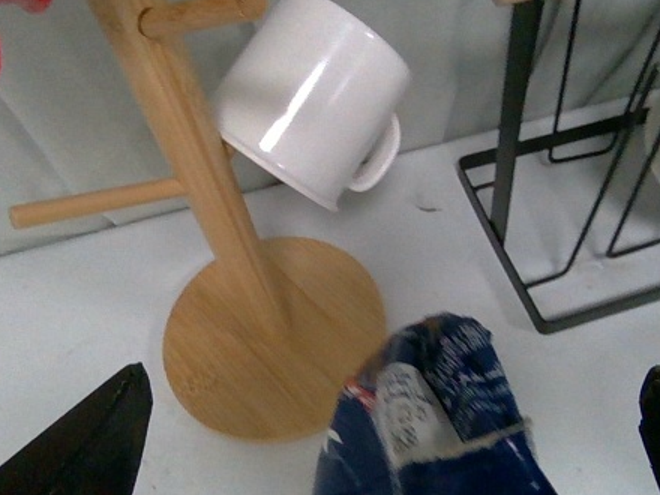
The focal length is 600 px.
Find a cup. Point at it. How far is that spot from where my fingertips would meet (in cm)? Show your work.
Where the fingertips would meet: pixel (381, 370), depth ≈ 10.2 cm
Cup: pixel (306, 99), depth ≈ 22.4 cm
Forward = object depth - fingertip depth = 22.4 - 10.2 = 12.2 cm
Right of the fingertips ≈ -1.7 cm
Down from the fingertips ≈ -7.6 cm
Total distance = sqrt(forward^2 + right^2 + down^2) = sqrt(12.2^2 + (-1.7)^2 + (-7.6)^2) = 14.5 cm
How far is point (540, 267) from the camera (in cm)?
34.6
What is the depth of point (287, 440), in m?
0.303
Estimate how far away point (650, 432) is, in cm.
9.6
